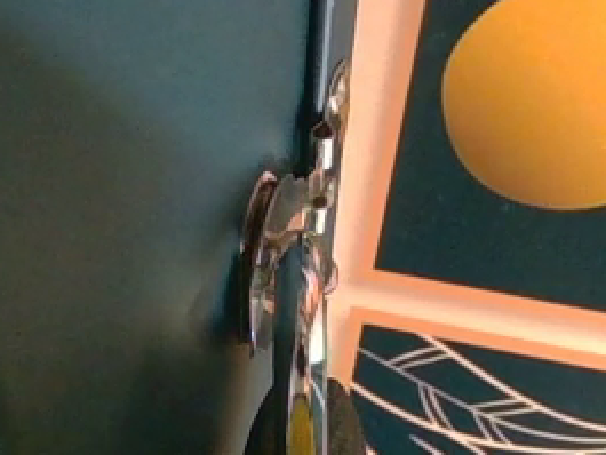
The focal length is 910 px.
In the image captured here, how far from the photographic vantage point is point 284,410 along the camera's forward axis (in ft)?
0.322

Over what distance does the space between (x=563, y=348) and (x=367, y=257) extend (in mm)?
160

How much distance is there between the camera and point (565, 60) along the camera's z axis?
0.686m

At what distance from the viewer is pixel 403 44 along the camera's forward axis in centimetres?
70.5

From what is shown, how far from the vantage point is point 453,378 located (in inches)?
26.56

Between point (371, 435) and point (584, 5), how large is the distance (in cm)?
36.0

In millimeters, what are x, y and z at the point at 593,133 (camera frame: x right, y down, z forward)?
(215, -69, 678)

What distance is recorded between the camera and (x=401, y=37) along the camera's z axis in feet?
2.315

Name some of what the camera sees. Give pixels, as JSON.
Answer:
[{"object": "blue box", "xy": [81, 62]}, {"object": "padlock", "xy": [264, 227]}]

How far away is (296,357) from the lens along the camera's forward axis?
103 mm

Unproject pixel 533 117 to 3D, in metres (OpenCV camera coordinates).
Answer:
(0.172, -0.081, 0.685)

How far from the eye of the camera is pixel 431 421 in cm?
67.3

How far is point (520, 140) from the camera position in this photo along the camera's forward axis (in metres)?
0.685
